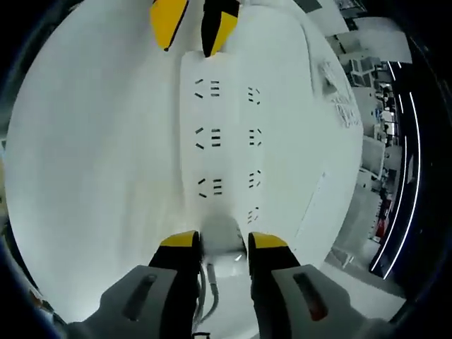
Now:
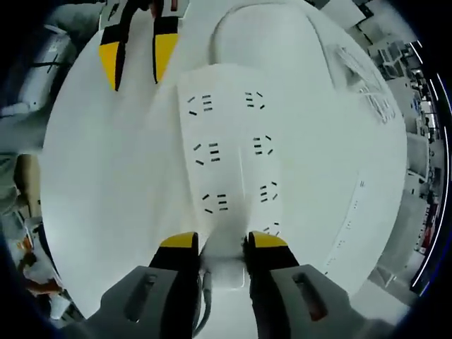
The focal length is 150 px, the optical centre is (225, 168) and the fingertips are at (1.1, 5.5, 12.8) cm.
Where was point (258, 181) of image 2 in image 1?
[248, 168]
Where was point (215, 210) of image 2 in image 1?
[210, 194]
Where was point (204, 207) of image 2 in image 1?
[198, 192]
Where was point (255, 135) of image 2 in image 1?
[250, 127]
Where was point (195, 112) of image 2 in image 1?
[202, 95]
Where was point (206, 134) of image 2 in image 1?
[210, 119]
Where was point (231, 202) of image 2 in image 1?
[225, 187]
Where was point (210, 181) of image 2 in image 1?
[208, 165]
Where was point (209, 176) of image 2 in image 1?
[207, 161]
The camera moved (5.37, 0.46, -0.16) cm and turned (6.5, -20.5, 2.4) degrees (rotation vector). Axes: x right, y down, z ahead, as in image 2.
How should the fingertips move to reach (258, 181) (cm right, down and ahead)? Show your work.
In image 1: (248, 168)
Lens distortion: small
With the camera's turn undone = (248, 168) rotated by (-6.5, 20.5, -2.4) degrees = (310, 184)
Disparity in x = 310 - 258 = 52 px
Pixels from centre = 310 - 225 = 85 px
Depth = (focal length * move right - pixels from centre * move ahead) / disparity = (150 * 5.37 - 85 * (-0.16)) / 52 = (805.5 - (-13.6)) / 52 = 819.1 / 52 = 15.8 cm
Right of the camera = (x - centre x) * depth / focal length = (258 - 225) * 15.8 / 150 = 3.5 cm
Down from the camera = (y - centre y) * depth / focal length = (181 - 168) * 15.8 / 150 = 1.4 cm
Offset = (right, down, depth) - fingertips = (3.5, 1.4, 15.8) - (1.1, 5.5, 12.8) = (2.4, -4.1, 3.0) cm
Between the fingers? no
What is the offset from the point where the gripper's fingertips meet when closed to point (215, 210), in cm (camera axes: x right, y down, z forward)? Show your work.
In image 1: (210, 194)
Lens distortion: small
With the camera's turn undone = (210, 194) rotated by (-6.5, 20.5, -2.4) degrees = (267, 213)
Disparity in x = 267 - 215 = 52 px
Pixels from centre = 267 - 225 = 42 px
Depth = (focal length * move right - pixels from centre * move ahead) / disparity = (150 * 5.37 - 42 * (-0.16)) / 52 = (805.5 - (-6.72)) / 52 = 812.22 / 52 = 15.6 cm
Right of the camera = (x - centre x) * depth / focal length = (215 - 225) * 15.6 / 150 = -1.0 cm
Down from the camera = (y - centre y) * depth / focal length = (210 - 168) * 15.6 / 150 = 4.4 cm
Offset = (right, down, depth) - fingertips = (-1.0, 4.4, 15.6) - (1.1, 5.5, 12.8) = (-2.1, -1.1, 2.8) cm
Between the fingers? no
